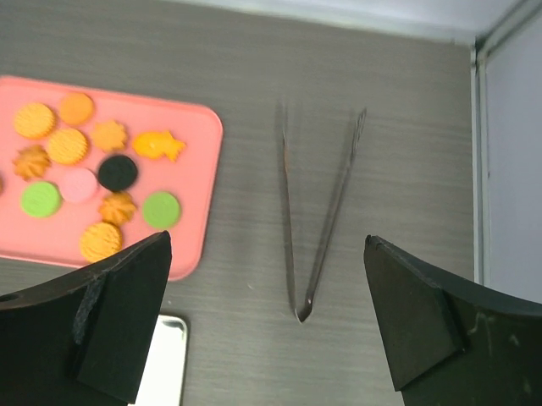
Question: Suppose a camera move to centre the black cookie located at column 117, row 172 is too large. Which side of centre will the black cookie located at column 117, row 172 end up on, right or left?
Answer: Right

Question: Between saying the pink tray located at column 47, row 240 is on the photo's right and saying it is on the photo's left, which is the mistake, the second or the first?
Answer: The first

